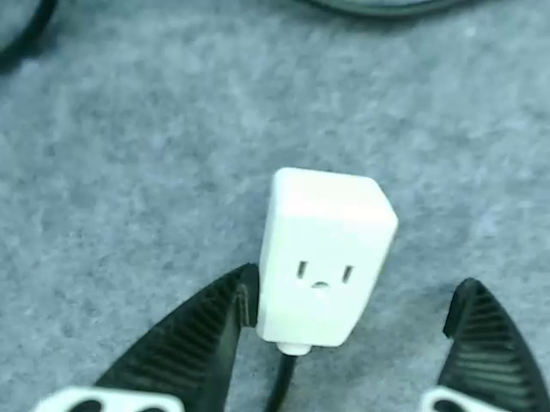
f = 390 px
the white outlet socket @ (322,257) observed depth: 4.1 inches
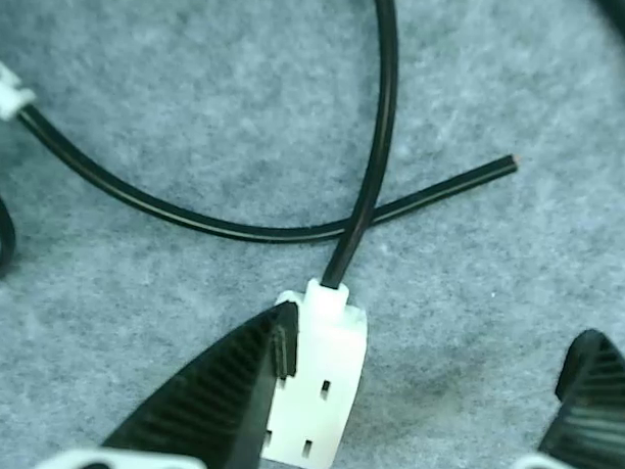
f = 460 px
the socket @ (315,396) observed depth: 5.3 inches
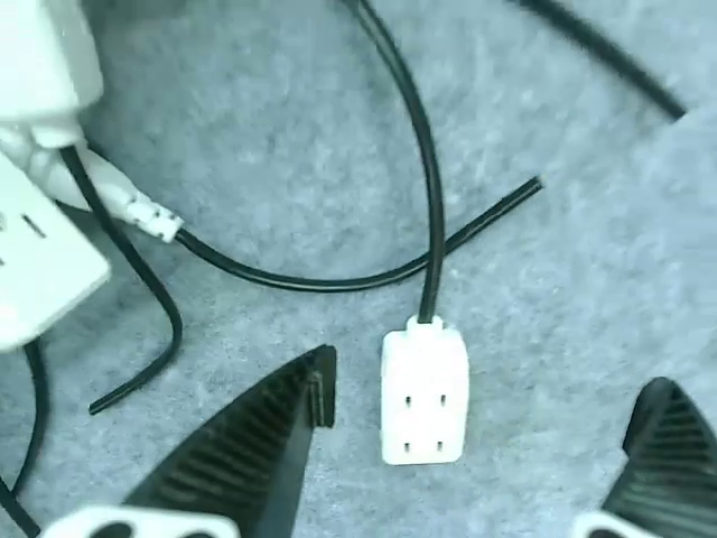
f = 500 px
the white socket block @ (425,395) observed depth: 6.6 inches
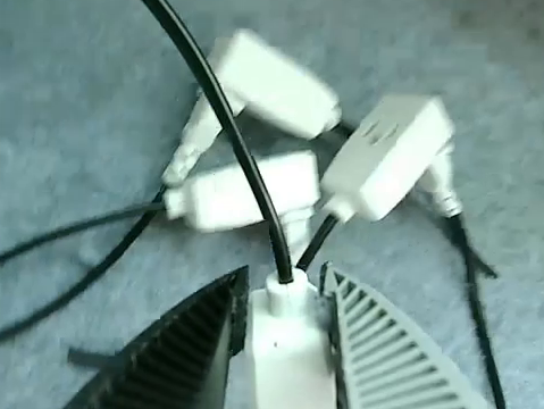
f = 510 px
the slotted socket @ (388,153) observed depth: 7.2 inches
